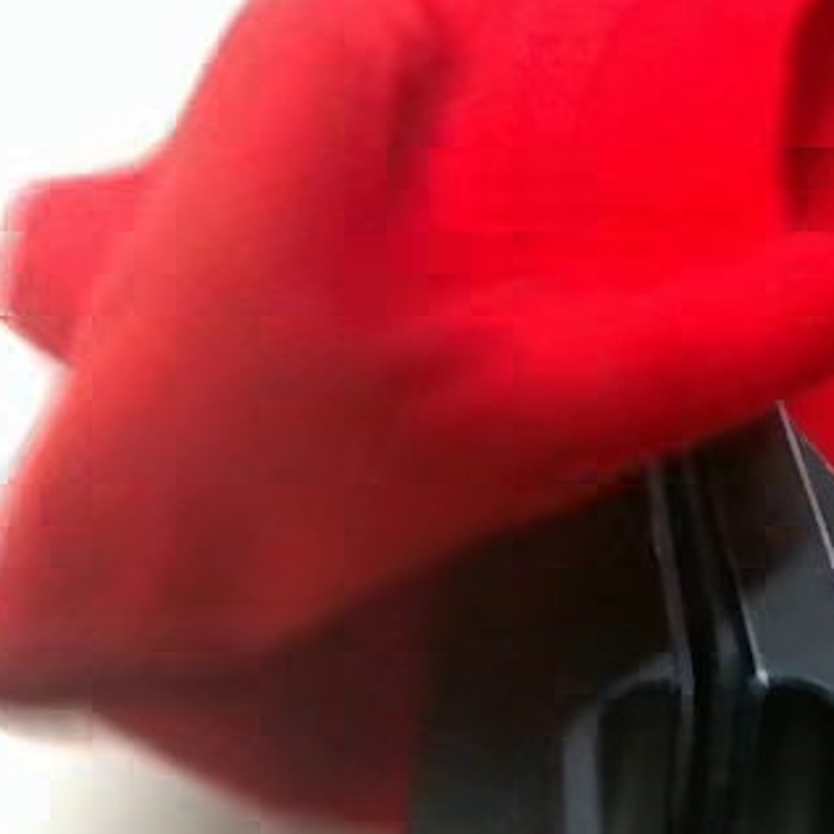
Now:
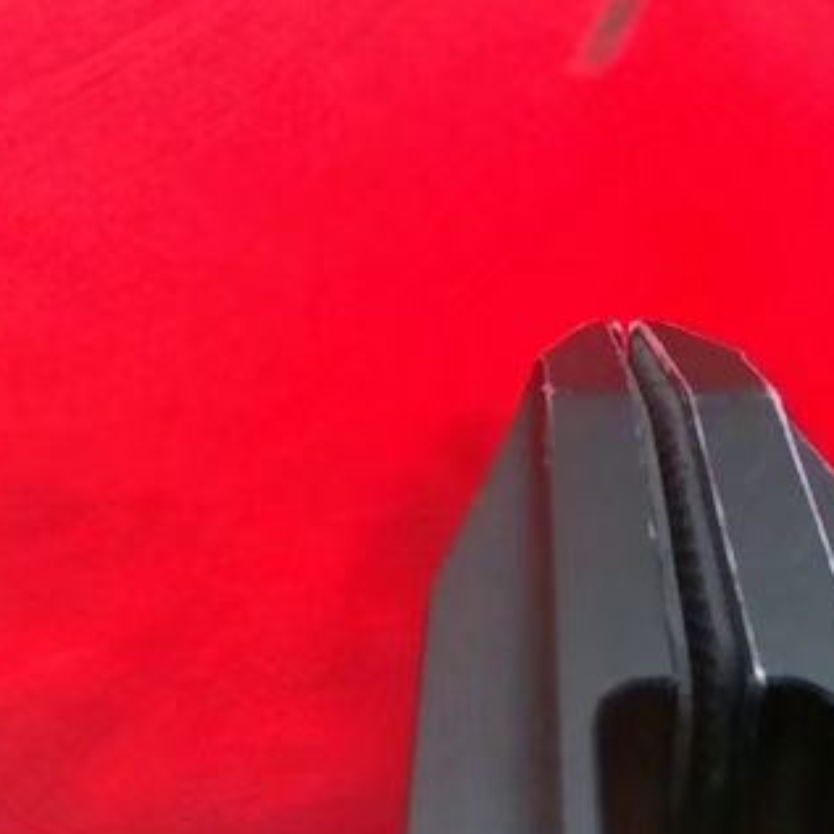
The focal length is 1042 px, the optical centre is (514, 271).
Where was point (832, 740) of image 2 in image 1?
on the gripper
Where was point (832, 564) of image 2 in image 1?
on the gripper
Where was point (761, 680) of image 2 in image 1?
on the gripper
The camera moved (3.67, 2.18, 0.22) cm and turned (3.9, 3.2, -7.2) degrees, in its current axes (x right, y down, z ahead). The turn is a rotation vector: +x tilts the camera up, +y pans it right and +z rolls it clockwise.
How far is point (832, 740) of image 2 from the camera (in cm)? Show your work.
In image 1: it moves with the camera, so can't triangulate
Estimated depth: about 5.6 cm
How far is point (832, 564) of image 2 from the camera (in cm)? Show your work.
In image 1: it moves with the camera, so can't triangulate
Estimated depth: about 6.3 cm
